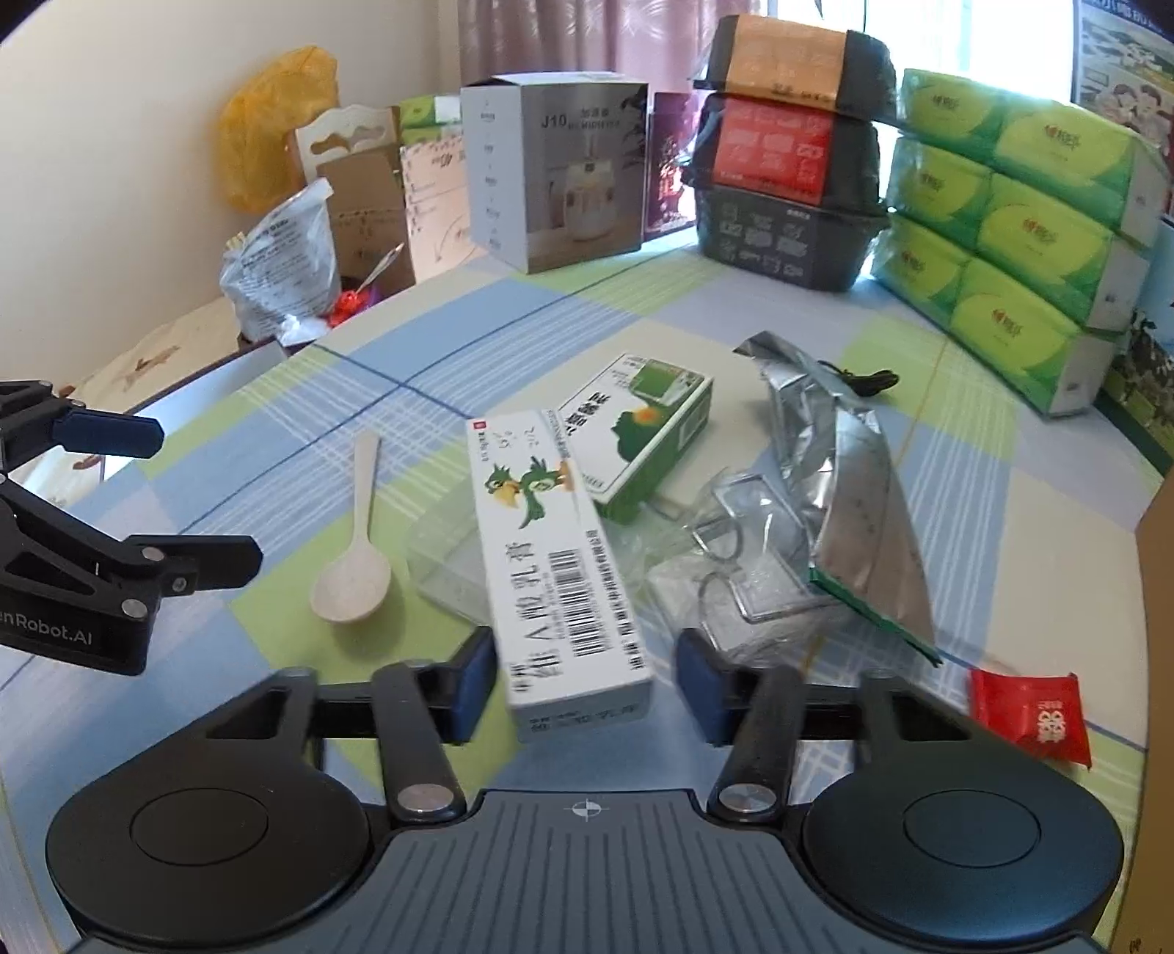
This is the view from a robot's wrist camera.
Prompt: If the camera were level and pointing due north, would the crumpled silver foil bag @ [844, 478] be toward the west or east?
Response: east

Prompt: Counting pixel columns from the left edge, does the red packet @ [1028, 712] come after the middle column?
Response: yes

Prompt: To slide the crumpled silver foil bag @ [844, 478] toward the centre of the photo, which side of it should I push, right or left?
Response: right

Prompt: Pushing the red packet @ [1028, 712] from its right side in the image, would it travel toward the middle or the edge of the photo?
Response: the middle

